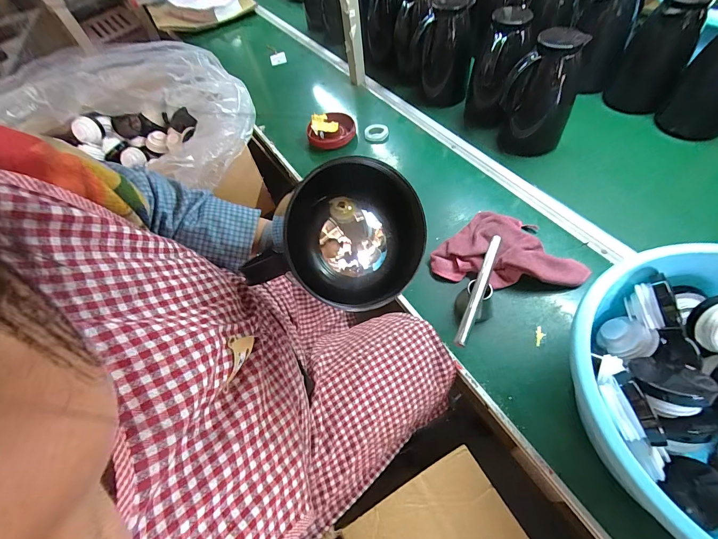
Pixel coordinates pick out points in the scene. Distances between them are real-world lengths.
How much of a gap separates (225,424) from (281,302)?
330 mm

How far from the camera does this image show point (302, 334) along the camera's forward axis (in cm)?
63.0

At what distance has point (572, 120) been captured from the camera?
2.818ft

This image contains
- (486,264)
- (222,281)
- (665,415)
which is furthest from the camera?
(486,264)

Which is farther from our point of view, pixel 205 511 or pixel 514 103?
pixel 514 103

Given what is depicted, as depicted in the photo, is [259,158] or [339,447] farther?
[259,158]

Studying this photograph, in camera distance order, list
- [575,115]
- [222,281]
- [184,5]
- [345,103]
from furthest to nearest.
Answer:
[184,5], [345,103], [575,115], [222,281]

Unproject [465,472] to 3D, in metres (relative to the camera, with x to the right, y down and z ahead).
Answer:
(0.146, 0.278, 0.467)

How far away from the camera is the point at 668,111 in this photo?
77.0 cm

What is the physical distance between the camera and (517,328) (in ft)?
1.80

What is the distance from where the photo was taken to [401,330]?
1.705ft

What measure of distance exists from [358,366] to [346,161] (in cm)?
29.4

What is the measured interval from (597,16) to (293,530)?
116.4 centimetres

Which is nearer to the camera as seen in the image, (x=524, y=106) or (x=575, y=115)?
(x=524, y=106)

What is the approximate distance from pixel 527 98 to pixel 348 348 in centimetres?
66.8

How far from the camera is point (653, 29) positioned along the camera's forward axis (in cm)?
74.5

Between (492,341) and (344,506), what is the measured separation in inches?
12.66

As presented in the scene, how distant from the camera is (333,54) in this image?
1.10 m

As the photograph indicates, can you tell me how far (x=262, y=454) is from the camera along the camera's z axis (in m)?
0.27

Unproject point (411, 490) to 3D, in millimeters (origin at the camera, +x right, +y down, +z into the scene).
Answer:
(70, 294, 453)

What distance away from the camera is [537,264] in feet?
1.85

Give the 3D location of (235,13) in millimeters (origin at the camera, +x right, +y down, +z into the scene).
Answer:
(-519, -1080, 1436)

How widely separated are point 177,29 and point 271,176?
1256 mm
